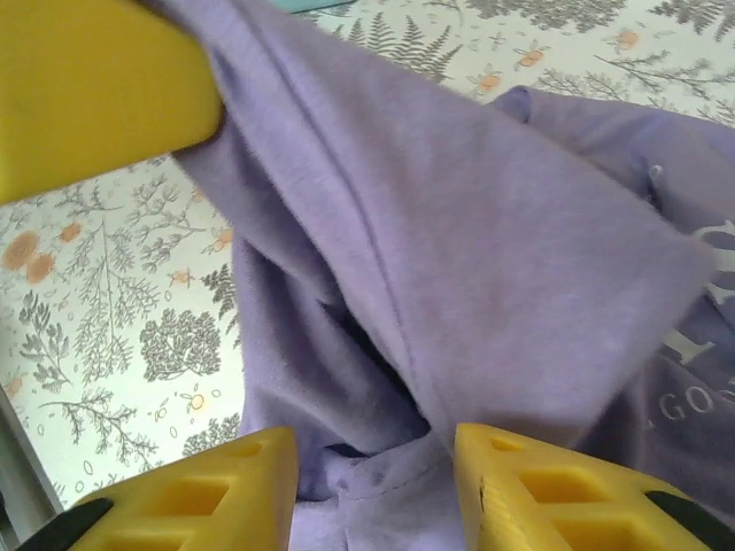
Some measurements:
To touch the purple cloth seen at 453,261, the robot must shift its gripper 0.7 in right, 1.3 in up and 0.8 in forward.
